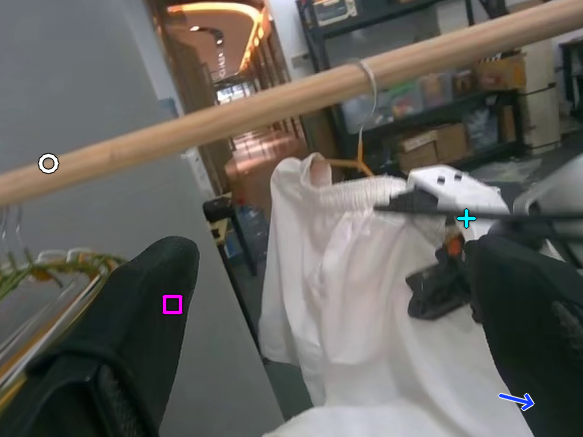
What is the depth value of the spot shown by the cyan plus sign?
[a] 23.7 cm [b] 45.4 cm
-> [a] 23.7 cm
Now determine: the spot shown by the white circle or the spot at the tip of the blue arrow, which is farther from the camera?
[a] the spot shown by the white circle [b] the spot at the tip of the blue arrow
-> [a] the spot shown by the white circle
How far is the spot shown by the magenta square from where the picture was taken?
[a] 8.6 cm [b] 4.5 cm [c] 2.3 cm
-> [a] 8.6 cm
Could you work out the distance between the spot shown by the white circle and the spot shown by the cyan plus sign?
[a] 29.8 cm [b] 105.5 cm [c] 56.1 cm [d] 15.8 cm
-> [a] 29.8 cm
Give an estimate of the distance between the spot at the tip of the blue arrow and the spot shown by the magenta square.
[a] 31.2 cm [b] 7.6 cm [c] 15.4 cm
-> [b] 7.6 cm
